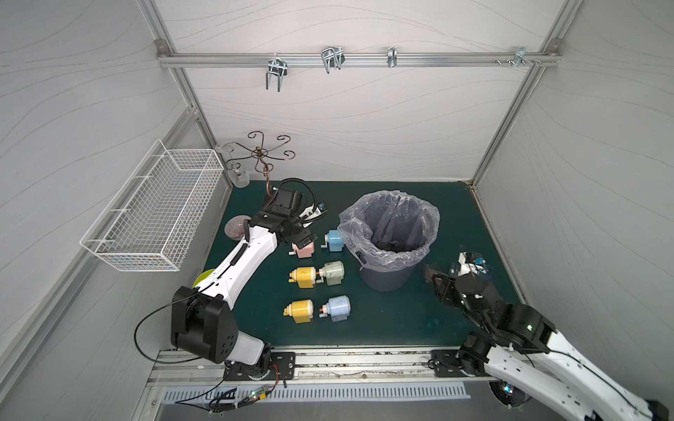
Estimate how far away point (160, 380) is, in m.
0.731
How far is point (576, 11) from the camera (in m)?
0.730
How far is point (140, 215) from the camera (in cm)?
67.1
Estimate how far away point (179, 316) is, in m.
0.426
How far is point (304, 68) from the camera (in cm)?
87.1
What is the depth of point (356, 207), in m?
0.753
